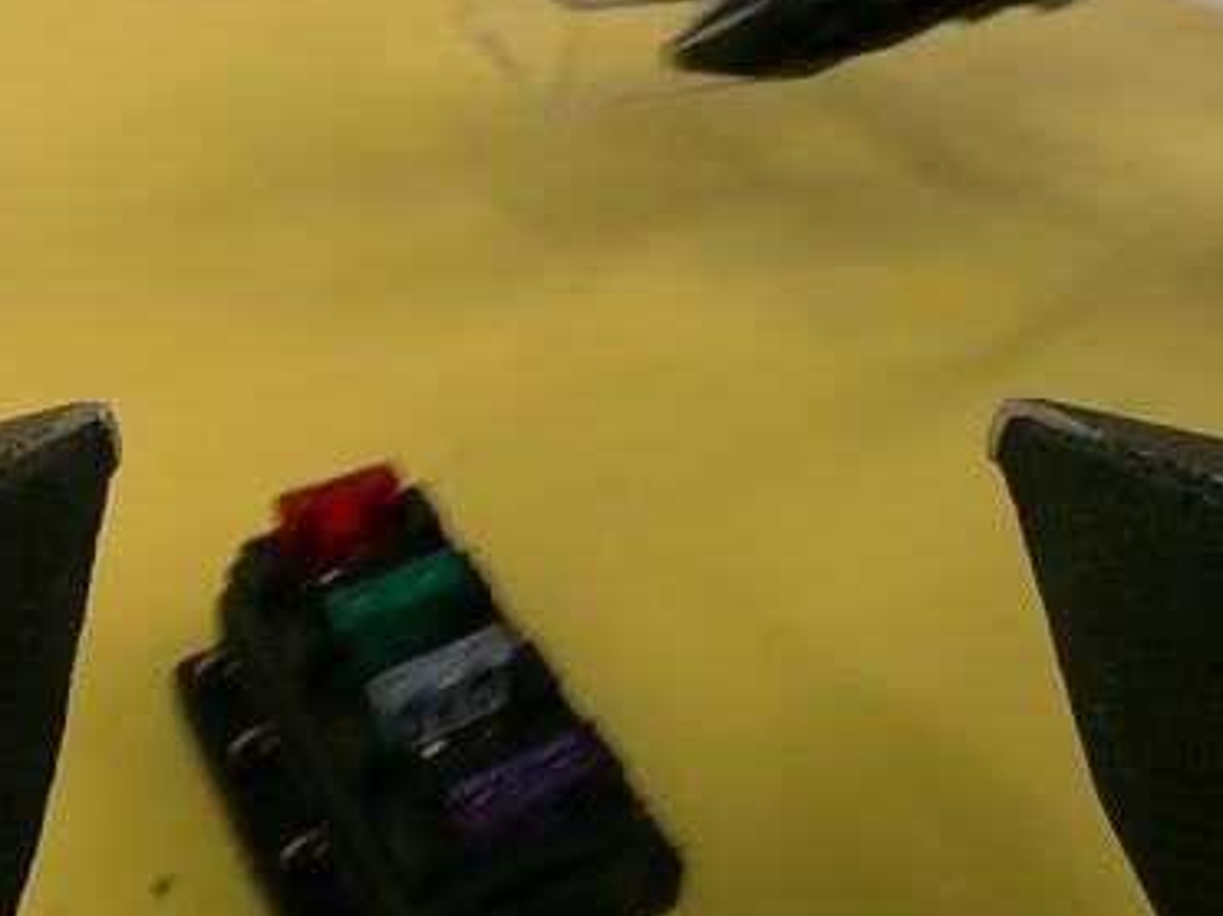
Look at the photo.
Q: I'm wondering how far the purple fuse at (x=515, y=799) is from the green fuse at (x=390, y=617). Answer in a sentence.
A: The distance is about 1 inch.
